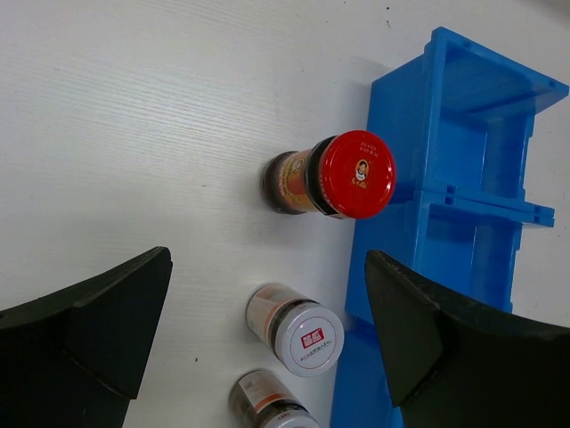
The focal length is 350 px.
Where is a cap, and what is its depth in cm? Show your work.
Location: (357, 168)
Endpoints: (357, 130), (357, 218)
Span in the image = 218 - 130 = 88 px
True span: about 6.4 cm
Distance = focal length * true span / span in the image = 350 * 6.4 / 88 = 25.5 cm
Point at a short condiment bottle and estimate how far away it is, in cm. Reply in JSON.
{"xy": [301, 330], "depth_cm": 29.0}
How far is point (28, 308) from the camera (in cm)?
8.3
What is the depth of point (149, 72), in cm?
32.6
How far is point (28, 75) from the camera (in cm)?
29.0
